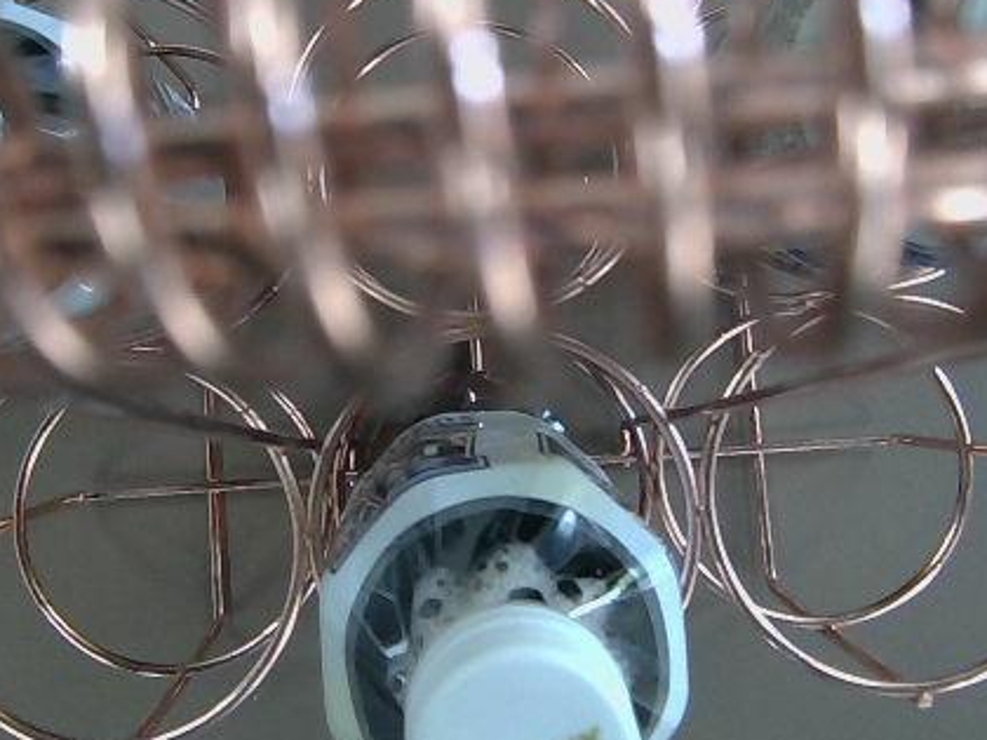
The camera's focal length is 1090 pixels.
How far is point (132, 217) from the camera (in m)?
0.174
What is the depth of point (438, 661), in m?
0.146
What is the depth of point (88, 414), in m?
0.359
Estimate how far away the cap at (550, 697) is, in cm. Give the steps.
Actual size ≈ 2.9 cm
Endpoints: (407, 697), (628, 697)
Size in the image = 628 - 407 = 221 px
Distance = focal length × actual size / size in the image = 1090 × 2.9 / 221 = 14.3 cm
